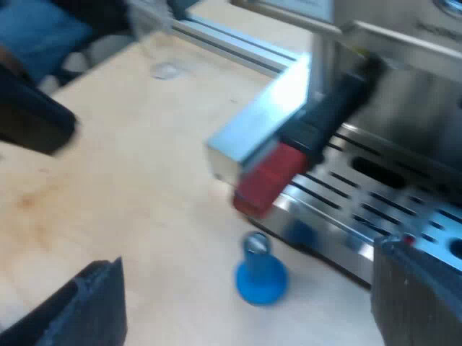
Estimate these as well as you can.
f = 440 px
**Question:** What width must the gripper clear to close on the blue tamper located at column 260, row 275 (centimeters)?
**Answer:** That'd be about 4.4 cm.

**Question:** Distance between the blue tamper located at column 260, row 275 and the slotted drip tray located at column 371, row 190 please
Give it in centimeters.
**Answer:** It's about 12.8 cm.

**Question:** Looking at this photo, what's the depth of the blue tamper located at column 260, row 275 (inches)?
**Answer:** It's about 15.3 in away.

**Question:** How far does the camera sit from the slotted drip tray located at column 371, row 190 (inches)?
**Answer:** That's 16.0 in.

